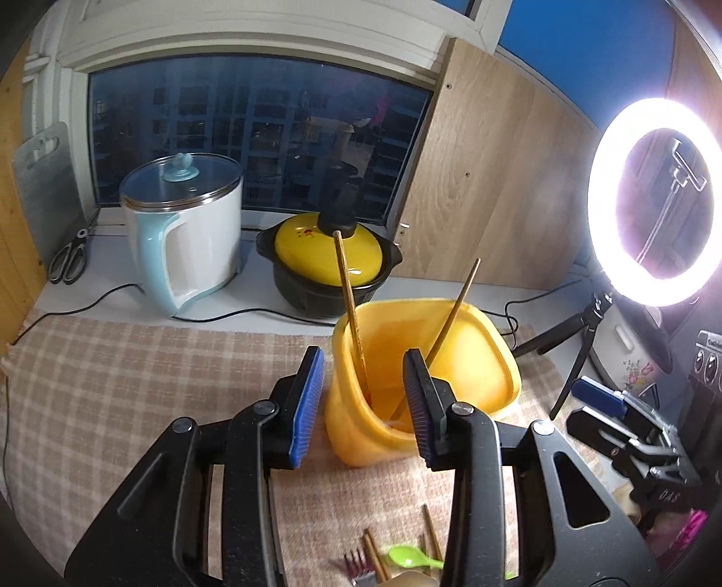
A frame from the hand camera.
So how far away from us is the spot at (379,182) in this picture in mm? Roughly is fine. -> 494
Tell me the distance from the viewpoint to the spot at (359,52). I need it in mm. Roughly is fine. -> 283
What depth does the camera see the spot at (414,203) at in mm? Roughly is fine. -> 408
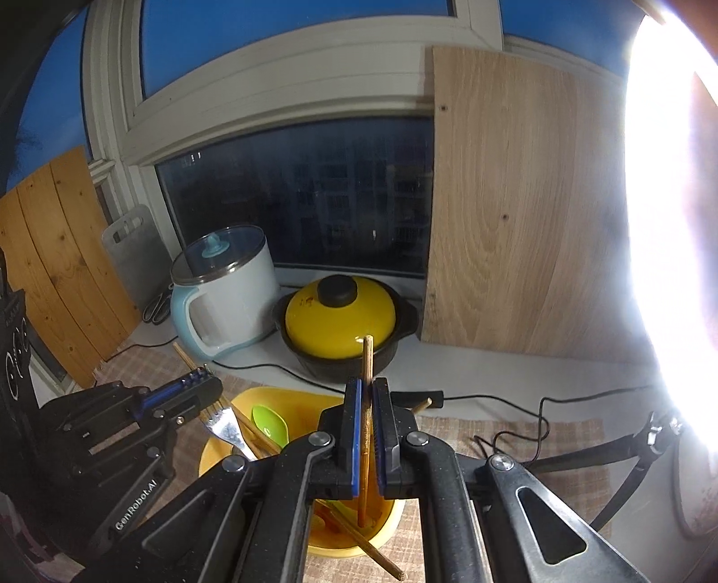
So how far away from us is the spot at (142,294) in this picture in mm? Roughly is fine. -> 505
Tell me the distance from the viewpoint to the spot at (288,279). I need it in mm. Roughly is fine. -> 540
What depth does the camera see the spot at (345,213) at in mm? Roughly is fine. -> 452
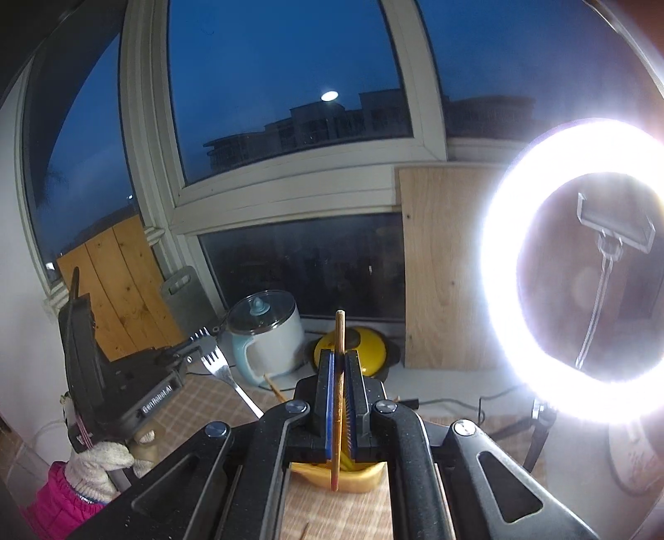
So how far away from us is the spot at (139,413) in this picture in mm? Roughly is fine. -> 128
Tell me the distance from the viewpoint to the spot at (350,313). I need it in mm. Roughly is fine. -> 678
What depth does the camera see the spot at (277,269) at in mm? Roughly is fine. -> 678
